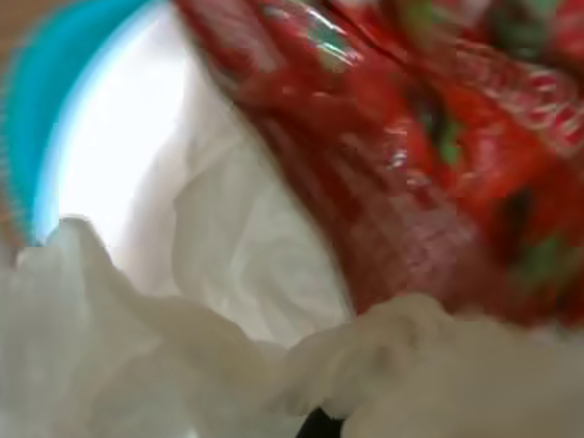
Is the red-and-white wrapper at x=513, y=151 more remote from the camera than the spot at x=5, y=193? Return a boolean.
False

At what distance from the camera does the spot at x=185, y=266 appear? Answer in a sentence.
The estimated depth of the spot at x=185, y=266 from the camera is 18.6 centimetres.

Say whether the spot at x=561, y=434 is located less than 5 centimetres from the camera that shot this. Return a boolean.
False

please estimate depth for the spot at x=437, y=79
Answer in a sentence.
From where the picture was taken, the spot at x=437, y=79 is about 17.1 centimetres away.

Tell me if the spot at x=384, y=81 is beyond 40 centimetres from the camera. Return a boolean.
False

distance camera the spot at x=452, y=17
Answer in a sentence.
The camera is separated from the spot at x=452, y=17 by 16.6 centimetres.

